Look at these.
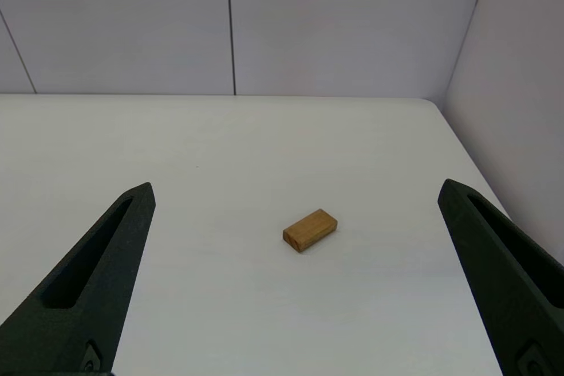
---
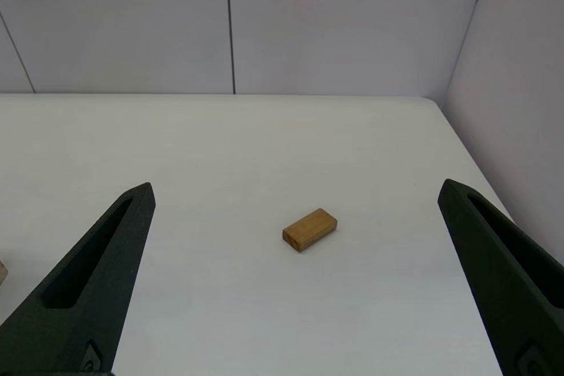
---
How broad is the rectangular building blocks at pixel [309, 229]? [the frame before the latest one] 34 mm
